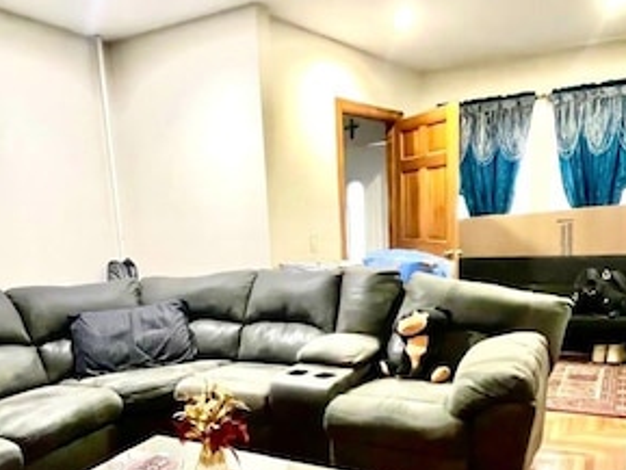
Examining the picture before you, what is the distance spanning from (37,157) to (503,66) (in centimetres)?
418

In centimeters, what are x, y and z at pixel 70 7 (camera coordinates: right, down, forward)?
(-146, -131, 363)

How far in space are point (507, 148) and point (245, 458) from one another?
458 cm

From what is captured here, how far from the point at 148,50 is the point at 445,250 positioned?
2.84 meters

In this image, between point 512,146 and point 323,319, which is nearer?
point 323,319

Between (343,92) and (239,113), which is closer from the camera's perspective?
(239,113)

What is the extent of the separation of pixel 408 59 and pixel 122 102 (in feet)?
8.47

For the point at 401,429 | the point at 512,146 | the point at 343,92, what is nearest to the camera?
the point at 401,429

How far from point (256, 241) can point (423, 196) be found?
6.44 feet

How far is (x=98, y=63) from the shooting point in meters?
4.21

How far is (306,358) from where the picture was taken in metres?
2.77

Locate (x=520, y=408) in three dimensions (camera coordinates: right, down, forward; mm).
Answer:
(747, 635, 2024)

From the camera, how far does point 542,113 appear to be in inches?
221

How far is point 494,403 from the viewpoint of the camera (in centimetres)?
205

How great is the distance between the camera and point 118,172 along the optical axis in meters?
4.27

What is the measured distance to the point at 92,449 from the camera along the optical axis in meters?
2.48

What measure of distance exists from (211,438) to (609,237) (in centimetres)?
461

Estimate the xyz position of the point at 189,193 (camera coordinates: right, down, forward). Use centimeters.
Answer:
(-87, -26, 406)

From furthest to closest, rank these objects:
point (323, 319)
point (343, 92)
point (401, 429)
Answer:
point (343, 92)
point (323, 319)
point (401, 429)

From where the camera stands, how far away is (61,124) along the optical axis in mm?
3923

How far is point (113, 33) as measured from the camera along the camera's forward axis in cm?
414

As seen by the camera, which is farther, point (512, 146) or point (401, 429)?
point (512, 146)

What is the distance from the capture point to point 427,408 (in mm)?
2198
